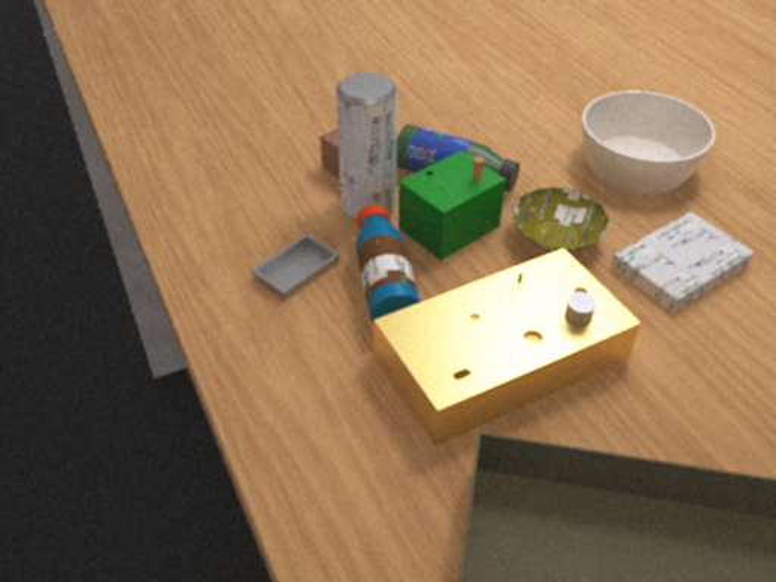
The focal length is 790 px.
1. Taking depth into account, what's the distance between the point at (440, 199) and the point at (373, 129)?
3 in
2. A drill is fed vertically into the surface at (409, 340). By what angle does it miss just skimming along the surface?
90°
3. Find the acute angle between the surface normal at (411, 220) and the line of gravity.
90°
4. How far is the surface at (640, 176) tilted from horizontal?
74°
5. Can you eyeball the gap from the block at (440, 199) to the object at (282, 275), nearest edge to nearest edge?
3 in
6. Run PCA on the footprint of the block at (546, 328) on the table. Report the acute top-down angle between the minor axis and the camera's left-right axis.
62°
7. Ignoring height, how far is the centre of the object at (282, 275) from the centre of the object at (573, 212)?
10 in
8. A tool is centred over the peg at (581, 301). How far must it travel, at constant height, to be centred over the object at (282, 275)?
10 in
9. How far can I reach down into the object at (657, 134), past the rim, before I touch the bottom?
2 in
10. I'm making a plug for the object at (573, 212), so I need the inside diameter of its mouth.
3 in
